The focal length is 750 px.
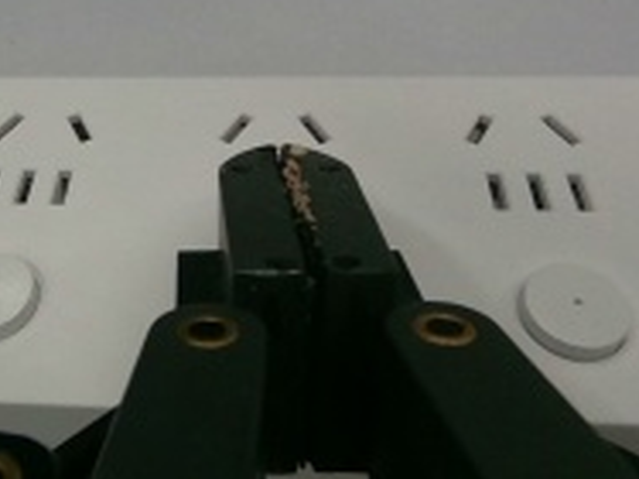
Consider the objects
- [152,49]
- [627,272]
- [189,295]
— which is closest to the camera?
[189,295]

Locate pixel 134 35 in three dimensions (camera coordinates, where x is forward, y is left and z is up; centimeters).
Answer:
(19.1, 4.9, 5.4)

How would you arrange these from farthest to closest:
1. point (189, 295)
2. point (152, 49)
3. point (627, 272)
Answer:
point (152, 49) > point (627, 272) > point (189, 295)

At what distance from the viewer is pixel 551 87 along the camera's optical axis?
13.7 cm

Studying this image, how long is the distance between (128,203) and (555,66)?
0.12 m

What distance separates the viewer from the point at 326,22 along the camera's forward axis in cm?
19.7

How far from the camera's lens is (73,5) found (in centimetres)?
20.0

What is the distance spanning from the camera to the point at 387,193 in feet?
0.39

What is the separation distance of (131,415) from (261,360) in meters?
0.01

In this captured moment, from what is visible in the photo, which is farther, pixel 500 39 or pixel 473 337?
pixel 500 39

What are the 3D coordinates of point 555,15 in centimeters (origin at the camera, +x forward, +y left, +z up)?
(20.1, -6.1, 5.9)

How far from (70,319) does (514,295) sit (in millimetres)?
62

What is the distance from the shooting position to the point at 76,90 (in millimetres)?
132

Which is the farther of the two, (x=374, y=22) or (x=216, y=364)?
(x=374, y=22)

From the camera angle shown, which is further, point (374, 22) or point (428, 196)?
point (374, 22)

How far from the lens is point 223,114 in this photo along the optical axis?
129mm

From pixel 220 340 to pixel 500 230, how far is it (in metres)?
0.06

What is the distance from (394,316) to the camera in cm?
7.3

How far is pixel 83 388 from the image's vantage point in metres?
0.10

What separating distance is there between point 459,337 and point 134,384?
0.03 meters

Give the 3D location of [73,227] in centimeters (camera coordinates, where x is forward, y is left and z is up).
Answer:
(11.2, 3.8, 0.2)

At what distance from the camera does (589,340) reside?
0.10 metres
